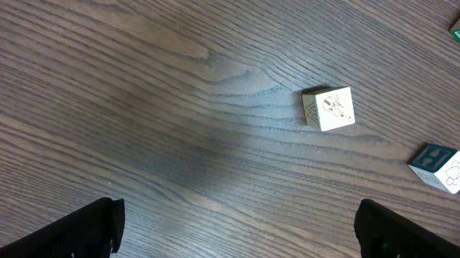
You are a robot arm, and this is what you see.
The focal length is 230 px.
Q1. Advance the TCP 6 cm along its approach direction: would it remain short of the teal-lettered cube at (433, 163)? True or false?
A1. True

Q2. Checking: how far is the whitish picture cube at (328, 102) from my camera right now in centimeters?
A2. Approx. 18.8 cm

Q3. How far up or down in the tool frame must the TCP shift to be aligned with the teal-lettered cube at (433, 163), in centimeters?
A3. 5.1 cm down

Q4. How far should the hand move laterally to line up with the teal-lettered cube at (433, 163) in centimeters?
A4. 19.0 cm to the right

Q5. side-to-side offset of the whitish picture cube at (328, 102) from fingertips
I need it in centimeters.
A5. 7.9 cm to the right

